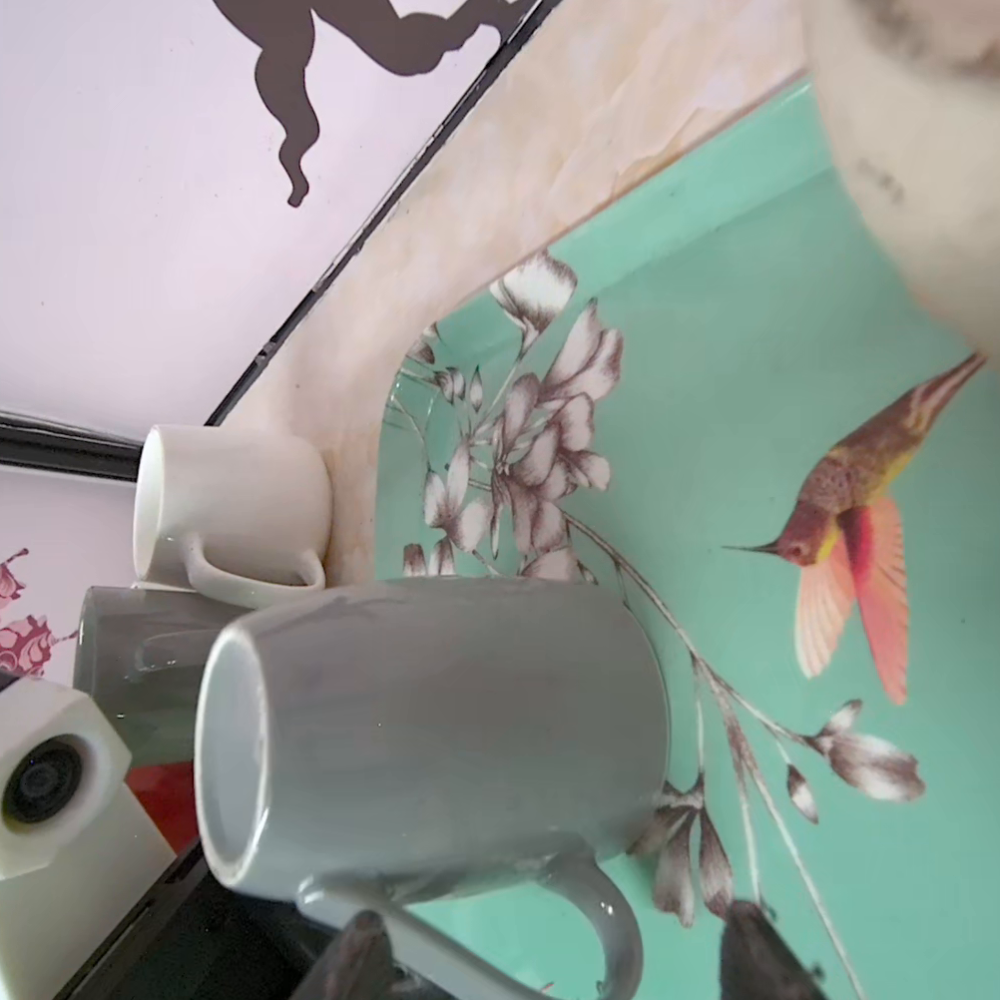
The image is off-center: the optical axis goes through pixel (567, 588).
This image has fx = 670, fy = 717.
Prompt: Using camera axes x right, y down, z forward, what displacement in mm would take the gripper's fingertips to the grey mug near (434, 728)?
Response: (-28, -16, 58)

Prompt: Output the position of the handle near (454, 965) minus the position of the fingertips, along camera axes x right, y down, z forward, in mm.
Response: (-22, 29, 47)

